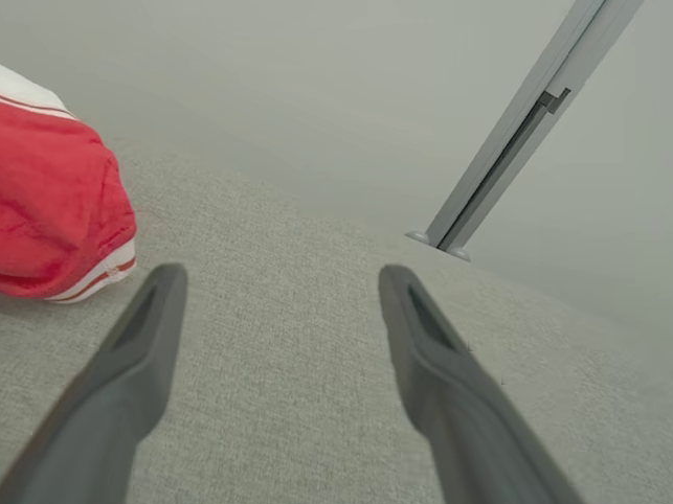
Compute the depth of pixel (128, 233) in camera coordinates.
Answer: Roughly 22 cm from the viewpoint.
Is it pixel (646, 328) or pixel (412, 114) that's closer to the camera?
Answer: Pixel (412, 114) is closer to the camera.
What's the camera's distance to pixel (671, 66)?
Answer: I'd say 64 cm.
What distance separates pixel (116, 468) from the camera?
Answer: Pixel (116, 468) sits about 7 cm away.
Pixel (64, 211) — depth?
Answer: That's 20 cm.
